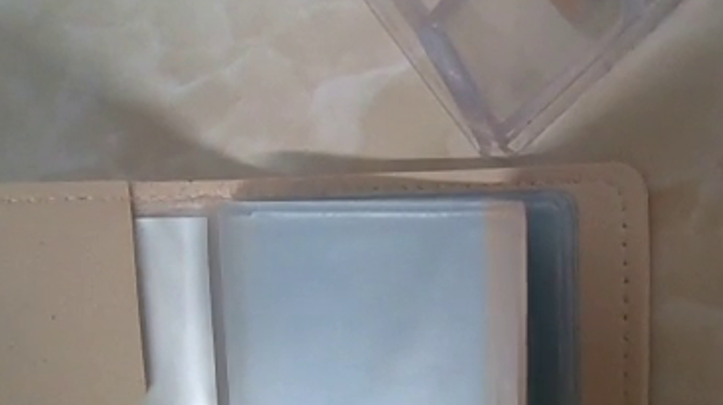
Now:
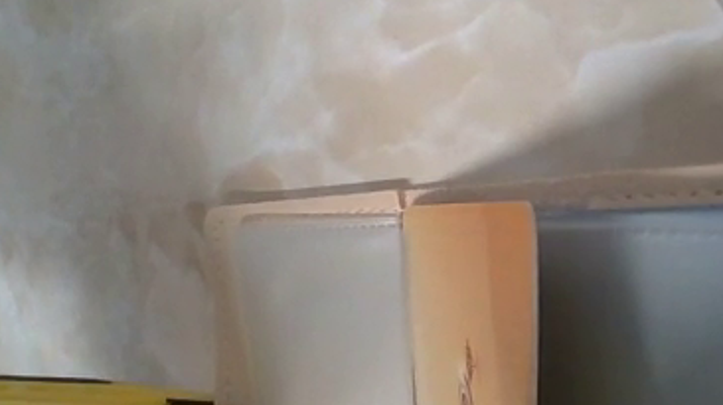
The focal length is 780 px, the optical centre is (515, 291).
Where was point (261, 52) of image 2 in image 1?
[48, 87]
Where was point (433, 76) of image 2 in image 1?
[205, 103]
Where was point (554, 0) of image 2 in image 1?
[293, 48]
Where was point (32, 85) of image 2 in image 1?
out of view
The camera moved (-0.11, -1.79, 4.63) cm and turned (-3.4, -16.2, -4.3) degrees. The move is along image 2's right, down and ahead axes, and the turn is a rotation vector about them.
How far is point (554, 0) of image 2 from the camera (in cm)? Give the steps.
Same point in image 1: (293, 48)
Lens distortion: small
With the camera's turn undone = (293, 48) rotated by (3.4, 16.2, 4.3) degrees = (537, -2)
Shift in x = 537 - 554 = -17 px
Pixels from centre = 537 - 515 = 22 px
Depth = (focal length * move right - pixels from centre * move ahead) / shift = (780 * (-0.11) - 22 * 4.63) / (-17) = (-85.8 - 101.86) / (-17) = -187.66 / (-17) = 11.0 cm
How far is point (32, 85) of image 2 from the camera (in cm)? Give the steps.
Same point in image 1: out of view, so can't triangulate
Estimated depth ≈ 22.7 cm
